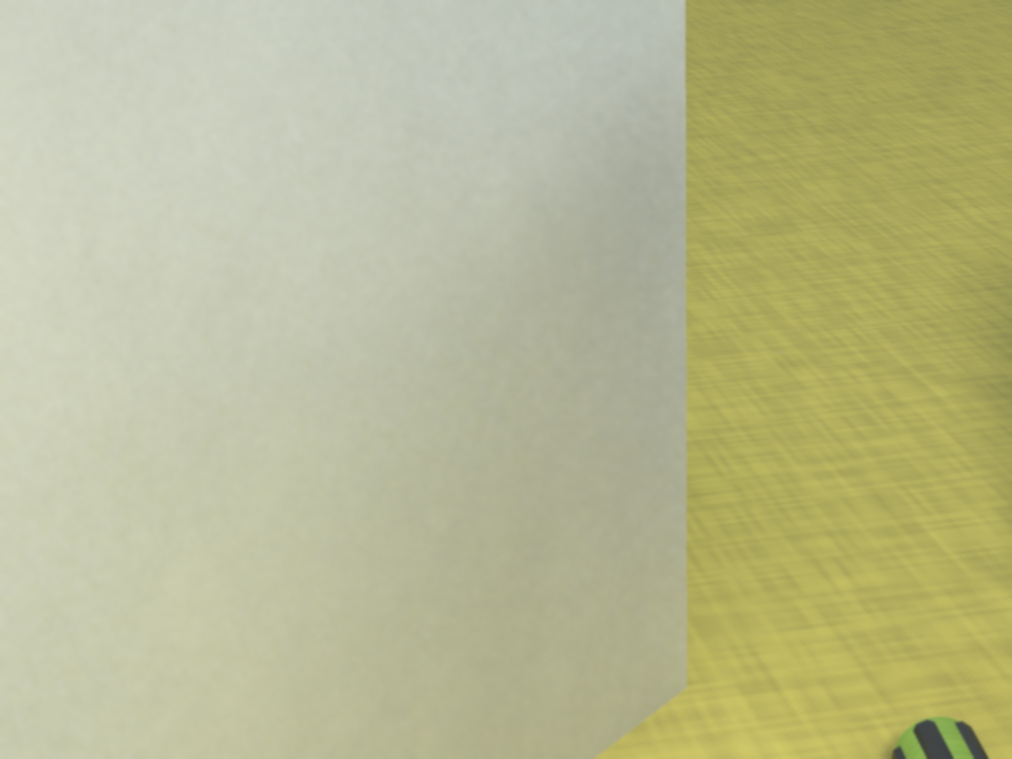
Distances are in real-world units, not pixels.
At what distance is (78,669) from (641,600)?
0.179 meters

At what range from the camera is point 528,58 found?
1.270 ft

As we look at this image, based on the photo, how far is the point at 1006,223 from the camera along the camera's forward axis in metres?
0.868

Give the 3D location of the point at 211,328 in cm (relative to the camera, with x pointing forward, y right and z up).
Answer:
(33.1, -5.2, 0.9)

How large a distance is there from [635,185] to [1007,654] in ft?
0.571

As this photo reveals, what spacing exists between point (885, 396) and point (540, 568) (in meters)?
0.282

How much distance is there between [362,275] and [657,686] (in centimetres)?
16.9

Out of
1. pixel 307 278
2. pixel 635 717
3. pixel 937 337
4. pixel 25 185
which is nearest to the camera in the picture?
pixel 25 185

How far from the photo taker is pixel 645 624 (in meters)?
0.470

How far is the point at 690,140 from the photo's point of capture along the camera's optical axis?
1.035 metres

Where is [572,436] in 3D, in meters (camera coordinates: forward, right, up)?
(0.427, 0.015, -0.013)

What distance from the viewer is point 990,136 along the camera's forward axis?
1019 millimetres

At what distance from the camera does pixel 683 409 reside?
0.463 meters

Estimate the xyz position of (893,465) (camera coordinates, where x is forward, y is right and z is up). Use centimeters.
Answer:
(61.9, 12.7, -2.8)

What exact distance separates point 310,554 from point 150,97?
0.325 ft

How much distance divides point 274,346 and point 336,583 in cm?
5.5

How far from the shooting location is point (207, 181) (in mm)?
324

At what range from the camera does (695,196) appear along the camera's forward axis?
93.1 cm

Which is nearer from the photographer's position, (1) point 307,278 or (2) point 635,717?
(1) point 307,278

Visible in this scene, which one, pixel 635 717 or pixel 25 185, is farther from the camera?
pixel 635 717

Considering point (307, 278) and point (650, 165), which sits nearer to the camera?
point (307, 278)

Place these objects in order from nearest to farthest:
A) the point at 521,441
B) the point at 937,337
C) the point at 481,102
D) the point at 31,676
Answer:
1. the point at 31,676
2. the point at 481,102
3. the point at 521,441
4. the point at 937,337

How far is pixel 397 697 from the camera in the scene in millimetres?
395
